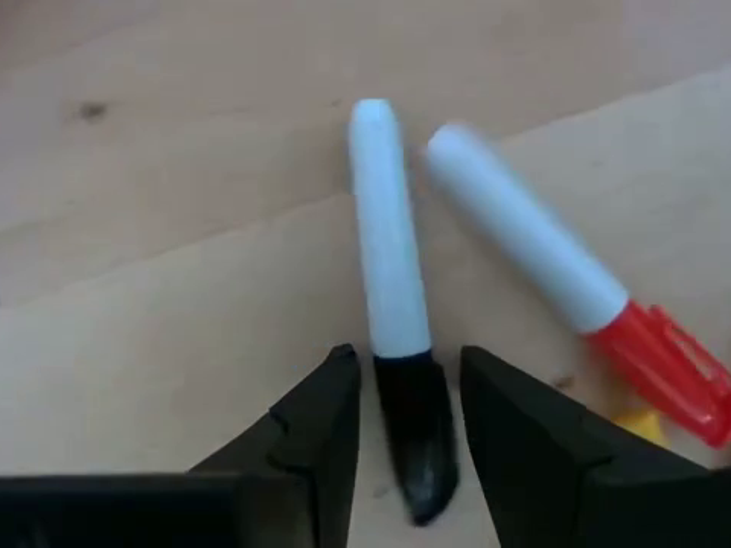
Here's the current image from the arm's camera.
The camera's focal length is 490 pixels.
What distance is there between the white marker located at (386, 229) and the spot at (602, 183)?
About 4.7cm.
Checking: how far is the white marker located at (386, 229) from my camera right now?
About 9.3cm.
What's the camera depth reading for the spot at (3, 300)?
About 10.3cm.
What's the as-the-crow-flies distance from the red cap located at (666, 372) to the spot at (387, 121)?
About 7.2cm.
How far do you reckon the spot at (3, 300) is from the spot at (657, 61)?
About 14.4cm.
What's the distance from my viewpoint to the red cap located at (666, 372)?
About 9.5cm.
